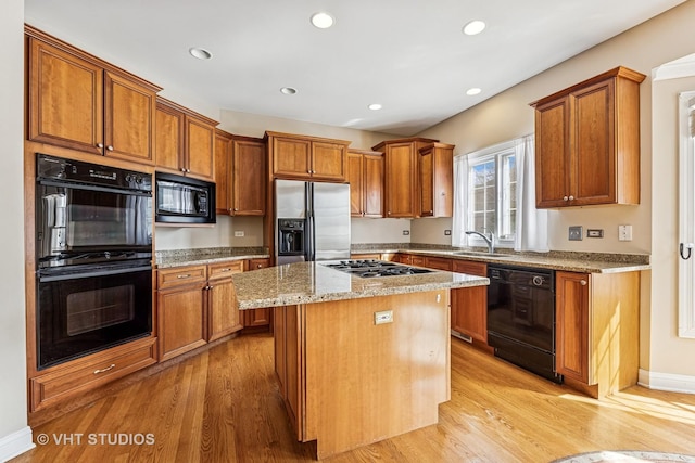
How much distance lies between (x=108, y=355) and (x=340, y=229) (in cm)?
258

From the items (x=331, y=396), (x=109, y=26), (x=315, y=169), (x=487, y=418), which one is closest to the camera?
(x=331, y=396)

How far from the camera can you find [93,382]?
2.14 meters

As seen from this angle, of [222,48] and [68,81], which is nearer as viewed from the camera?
[68,81]

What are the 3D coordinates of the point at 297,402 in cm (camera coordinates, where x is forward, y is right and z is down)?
(156, -25, 86)

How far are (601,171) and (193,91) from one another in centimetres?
403

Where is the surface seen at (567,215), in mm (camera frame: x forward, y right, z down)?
(2865, 2031, -150)

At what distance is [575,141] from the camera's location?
2500 millimetres

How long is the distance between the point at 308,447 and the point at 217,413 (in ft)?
2.36

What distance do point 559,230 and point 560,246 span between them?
0.50 feet

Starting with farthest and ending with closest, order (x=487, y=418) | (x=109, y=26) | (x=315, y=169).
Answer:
(x=315, y=169) → (x=109, y=26) → (x=487, y=418)

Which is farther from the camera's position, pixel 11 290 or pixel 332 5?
pixel 332 5

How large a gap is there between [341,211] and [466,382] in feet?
7.80

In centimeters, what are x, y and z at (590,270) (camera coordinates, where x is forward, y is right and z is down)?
(214, 167, 27)

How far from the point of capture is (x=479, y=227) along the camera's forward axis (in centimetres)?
397

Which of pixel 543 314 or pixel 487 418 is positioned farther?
pixel 543 314

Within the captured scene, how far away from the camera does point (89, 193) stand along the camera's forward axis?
83.7 inches

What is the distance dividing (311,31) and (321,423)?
268 centimetres

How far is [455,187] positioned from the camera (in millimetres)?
4234

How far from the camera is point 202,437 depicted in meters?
1.78

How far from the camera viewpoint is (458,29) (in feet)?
7.89

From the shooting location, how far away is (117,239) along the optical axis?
2.31 m

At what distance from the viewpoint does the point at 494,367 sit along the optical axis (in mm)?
2709
